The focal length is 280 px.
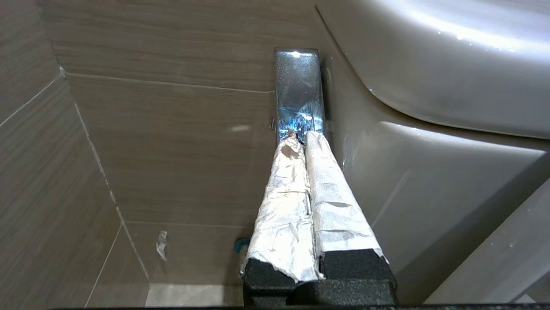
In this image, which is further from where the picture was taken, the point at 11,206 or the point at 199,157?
the point at 199,157

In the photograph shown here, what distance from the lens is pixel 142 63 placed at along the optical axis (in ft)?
1.06

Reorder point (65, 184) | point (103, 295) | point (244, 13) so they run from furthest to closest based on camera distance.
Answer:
point (103, 295), point (65, 184), point (244, 13)

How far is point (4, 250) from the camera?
0.29 m

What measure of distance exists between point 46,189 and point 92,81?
153 millimetres

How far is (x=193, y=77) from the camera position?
342 mm

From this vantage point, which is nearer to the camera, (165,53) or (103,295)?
(165,53)

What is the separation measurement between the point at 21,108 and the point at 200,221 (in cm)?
34.0

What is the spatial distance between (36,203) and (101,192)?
131 mm

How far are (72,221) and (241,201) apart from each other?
26.3cm

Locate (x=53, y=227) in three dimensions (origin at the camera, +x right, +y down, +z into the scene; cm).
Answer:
(-29.9, 9.2, 36.7)

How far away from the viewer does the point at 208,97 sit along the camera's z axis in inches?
14.28

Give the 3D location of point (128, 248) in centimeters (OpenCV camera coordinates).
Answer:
(-31.5, 18.9, 58.7)

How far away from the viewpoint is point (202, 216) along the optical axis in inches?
21.58

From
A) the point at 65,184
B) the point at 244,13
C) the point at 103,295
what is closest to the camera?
the point at 244,13

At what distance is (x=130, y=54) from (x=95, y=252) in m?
0.35

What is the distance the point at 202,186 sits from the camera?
0.48 m

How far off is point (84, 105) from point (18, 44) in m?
0.09

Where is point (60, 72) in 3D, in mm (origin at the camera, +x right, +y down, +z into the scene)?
(-254, -102, 321)

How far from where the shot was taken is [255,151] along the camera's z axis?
43.5 centimetres

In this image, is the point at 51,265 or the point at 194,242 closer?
the point at 51,265

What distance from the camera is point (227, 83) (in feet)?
1.15

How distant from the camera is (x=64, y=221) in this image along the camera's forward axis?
1.278 feet
